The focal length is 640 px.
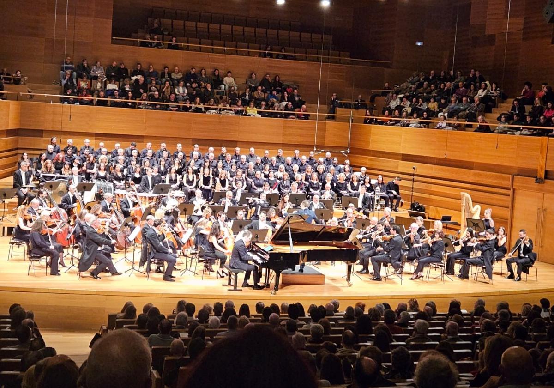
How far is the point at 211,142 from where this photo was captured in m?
21.0

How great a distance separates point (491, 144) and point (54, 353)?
14.1 m

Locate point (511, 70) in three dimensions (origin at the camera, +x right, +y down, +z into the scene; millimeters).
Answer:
(7533, -3948, 20547)

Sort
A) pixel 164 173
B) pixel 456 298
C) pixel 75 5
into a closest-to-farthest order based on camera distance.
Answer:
pixel 456 298 < pixel 164 173 < pixel 75 5

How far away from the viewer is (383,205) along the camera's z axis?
18.0 m

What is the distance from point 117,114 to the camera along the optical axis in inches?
790

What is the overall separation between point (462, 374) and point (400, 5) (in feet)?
68.1

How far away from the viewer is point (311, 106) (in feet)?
76.4

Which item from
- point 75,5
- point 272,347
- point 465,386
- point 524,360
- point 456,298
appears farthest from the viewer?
point 75,5

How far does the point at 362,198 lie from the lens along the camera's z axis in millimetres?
17062

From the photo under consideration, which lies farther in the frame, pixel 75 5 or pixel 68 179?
pixel 75 5

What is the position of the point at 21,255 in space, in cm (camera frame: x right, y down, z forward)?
(-479, 116, 1203)

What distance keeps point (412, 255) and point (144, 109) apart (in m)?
11.0

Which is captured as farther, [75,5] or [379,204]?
[75,5]

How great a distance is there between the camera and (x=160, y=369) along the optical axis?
5.73 metres

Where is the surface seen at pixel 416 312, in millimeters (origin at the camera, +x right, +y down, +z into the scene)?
(1946, 1650, 8922)

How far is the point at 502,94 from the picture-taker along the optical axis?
1881 cm

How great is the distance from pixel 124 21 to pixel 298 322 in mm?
19438

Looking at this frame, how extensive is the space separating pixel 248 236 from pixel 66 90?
436 inches

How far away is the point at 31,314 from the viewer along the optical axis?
22.8ft

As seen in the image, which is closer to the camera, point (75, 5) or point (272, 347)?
point (272, 347)

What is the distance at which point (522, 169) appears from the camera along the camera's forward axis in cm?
1608

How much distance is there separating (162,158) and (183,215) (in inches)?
76.4
